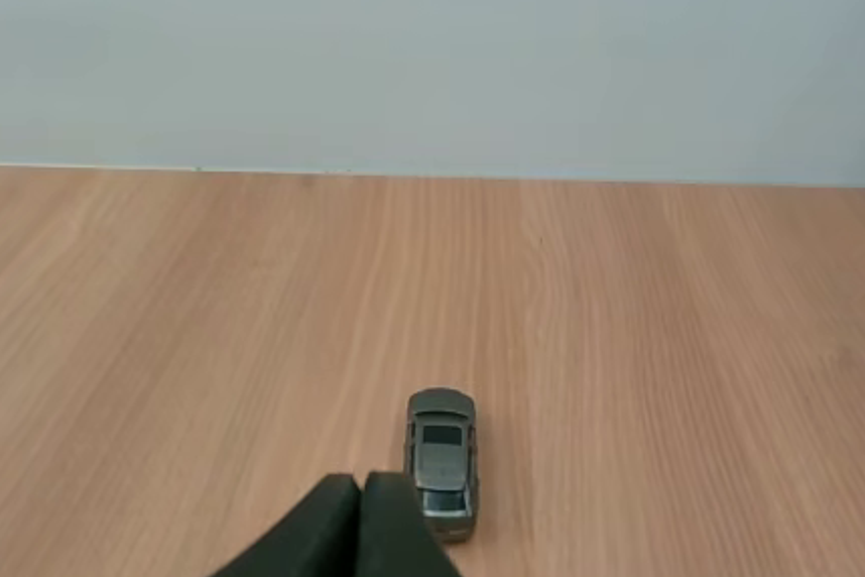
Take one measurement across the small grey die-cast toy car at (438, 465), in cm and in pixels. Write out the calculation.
Physical size: about 2.4 cm
Endpoints: (405, 467), (476, 463)
Size in pixels = sqrt((476 - 405)^2 + (467 - 463)^2) = 71 px
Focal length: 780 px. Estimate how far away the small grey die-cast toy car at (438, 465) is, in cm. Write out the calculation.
Depth = focal length * physical size / size in pixels = 780 * 2.4 / 71 = 26.4 cm
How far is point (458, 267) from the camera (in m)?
0.405
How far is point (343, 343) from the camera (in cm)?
35.4
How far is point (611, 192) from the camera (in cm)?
47.4
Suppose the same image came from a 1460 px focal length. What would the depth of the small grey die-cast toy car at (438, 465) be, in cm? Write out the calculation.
Depth = focal length * physical size / size in pixels = 1460 * 2.4 / 71 = 49.4 cm
